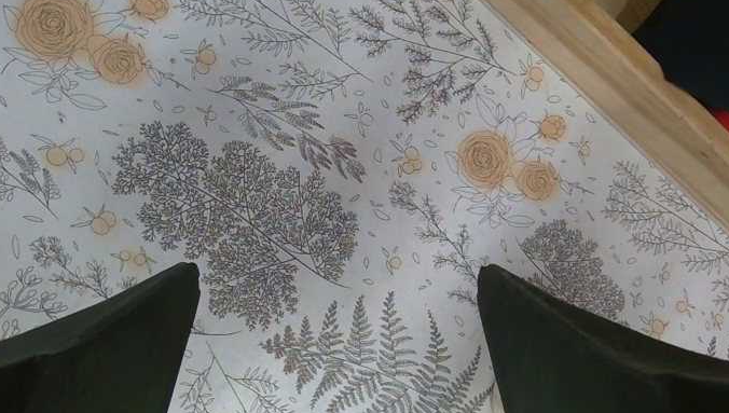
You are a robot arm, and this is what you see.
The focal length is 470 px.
**Pixel <315, 173> is how far from the camera in cm? Number only.**
29.3

**Tell me which of pixel <568, 370> and pixel <162, 135> is more distant from the lens.**
pixel <162, 135>

**Straight-line distance, pixel <568, 370> to pixel <201, 57> in cm? Number only.**
26.6

**What depth would a depth sensor at the camera report for pixel <384, 43> in cm? Number only.**
30.5

**What's the distance from my viewpoint to pixel <516, 24> in cm? Number only.**
31.6

**Find the depth of pixel <539, 410>. Answer in cm. Number only.**
10.3

